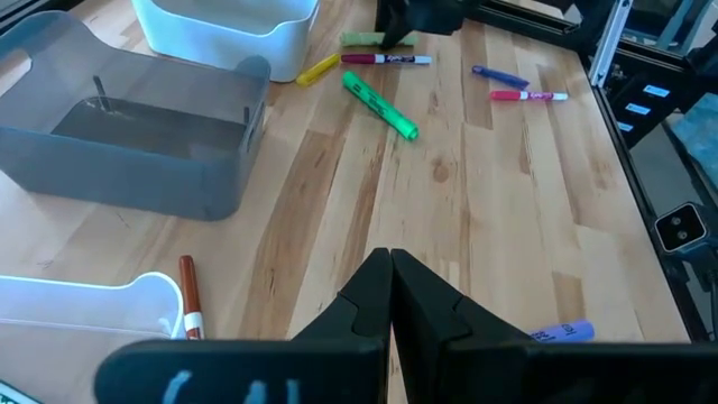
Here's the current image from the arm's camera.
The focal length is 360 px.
In camera coordinates, the spot at pixel 360,180 has a depth of 371 mm.
The distance between the lens and the spot at pixel 452,210 is 371 mm.
By my estimate, the spot at pixel 467,346 is 55 mm from the camera.
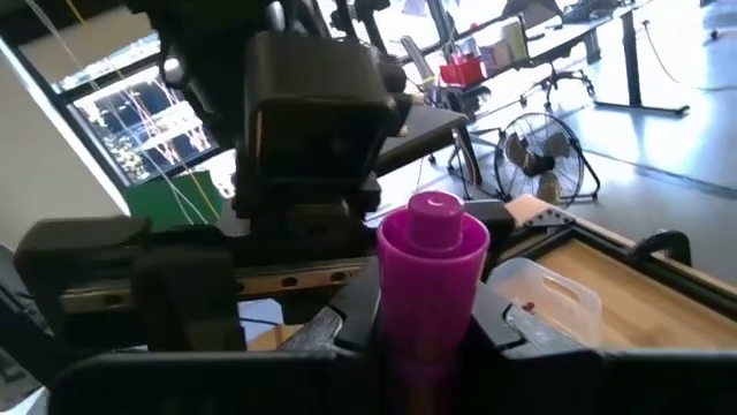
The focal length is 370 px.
In camera coordinates, the spot at pixel 717,158 has a depth of 2029 mm.
The distance between the lens and the spot at pixel 205,297 is 120 mm.
By my estimate, the spot at pixel 9,312 is 417 mm from the camera.
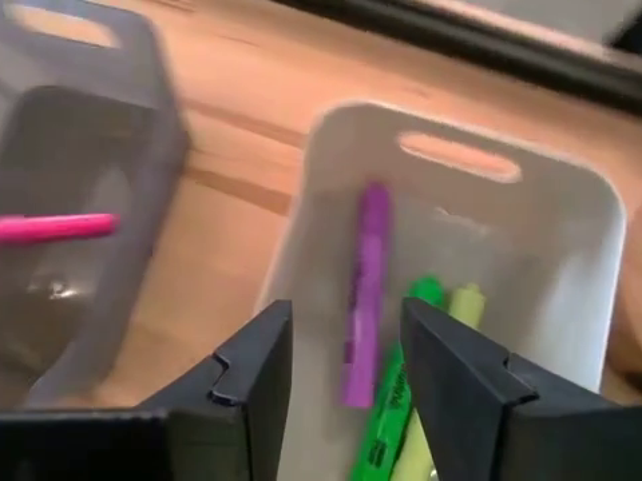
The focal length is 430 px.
In camera coordinates, the spot at pixel 278,214 has a depth of 263 mm.
The distance between the lens and the spot at pixel 585,319 is 183 mm.
By my estimate, the spot at pixel 352,218 is 258 mm from the camera.
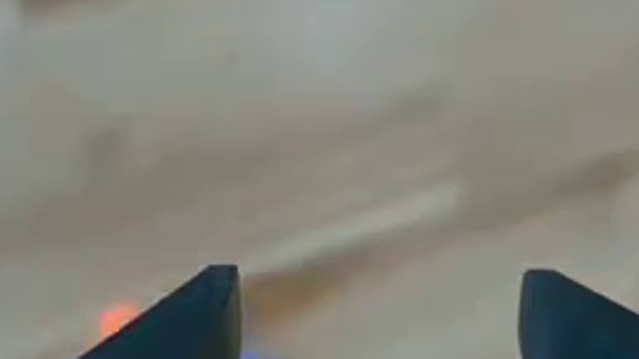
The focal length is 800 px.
In camera coordinates, the spot at pixel 139,162 has a depth of 227 mm.
The distance between the lens and the spot at pixel 637,13 is 273 mm.
By my estimate, the spot at pixel 476,162 is 261 mm from the camera.
